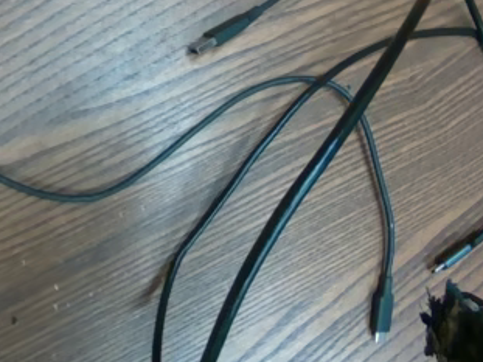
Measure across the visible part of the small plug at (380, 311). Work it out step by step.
True size ≈ 4.1 cm
Edge pixels: (377, 342), (385, 277)
Size in pixels = √((385 - 377)² + (342 - 277)²) = 65 px
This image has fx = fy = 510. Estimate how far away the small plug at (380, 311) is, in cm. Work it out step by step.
Distance from the camera = focal length · true size / size in pixels = 510 · 4.1 / 65 = 32.2 cm
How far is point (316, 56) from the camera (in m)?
0.311
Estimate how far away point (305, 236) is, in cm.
30.8
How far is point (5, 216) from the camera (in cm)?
27.8
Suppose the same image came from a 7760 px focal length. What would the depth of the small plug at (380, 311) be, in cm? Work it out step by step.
Distance from the camera = focal length · true size / size in pixels = 7760 · 4.1 / 65 = 489.5 cm
